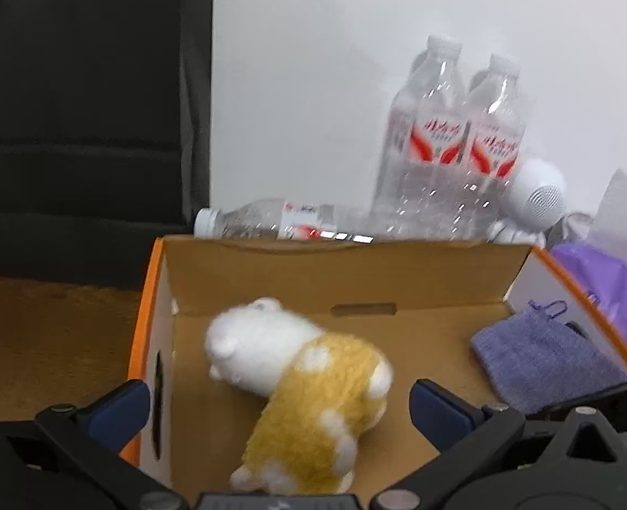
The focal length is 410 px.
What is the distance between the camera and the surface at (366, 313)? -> Close to 33.7 cm.
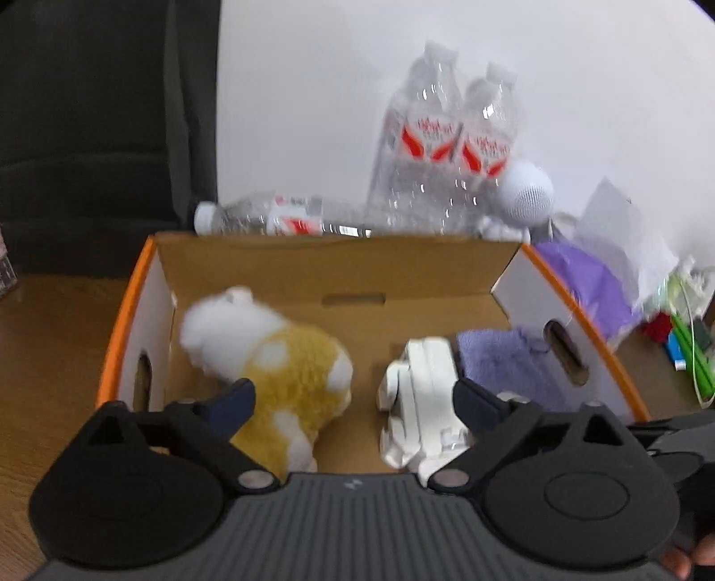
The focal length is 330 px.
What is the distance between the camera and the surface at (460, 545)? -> Close to 4.1 cm.
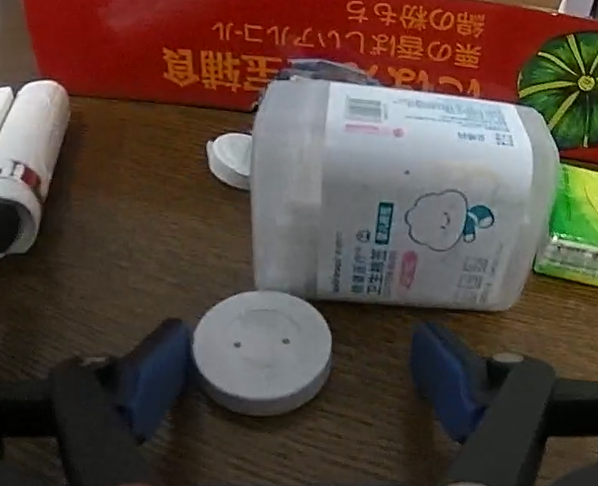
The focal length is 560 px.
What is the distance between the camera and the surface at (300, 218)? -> Close to 15.4 cm.
